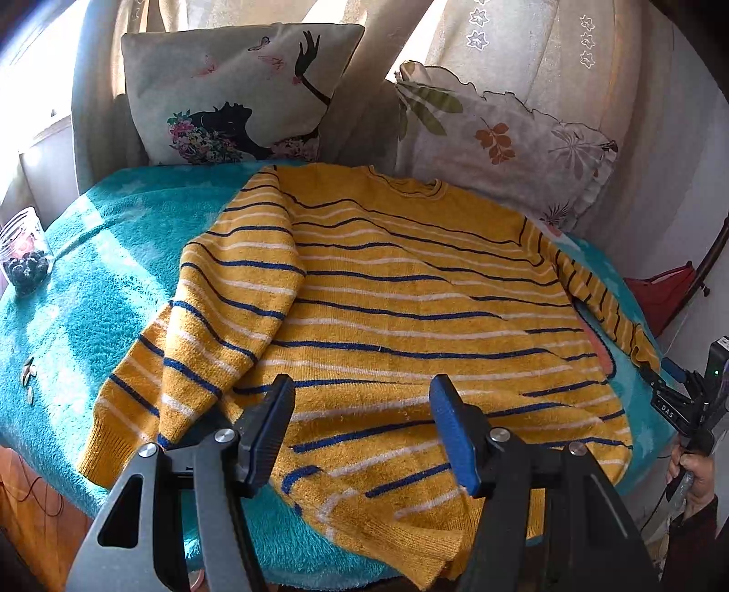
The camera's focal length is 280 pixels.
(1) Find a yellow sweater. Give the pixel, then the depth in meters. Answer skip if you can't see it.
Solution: x=400, y=291, 0.257 metres
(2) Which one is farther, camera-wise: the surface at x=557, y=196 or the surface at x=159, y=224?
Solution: The surface at x=557, y=196 is further away.
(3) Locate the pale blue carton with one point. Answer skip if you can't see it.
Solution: skip
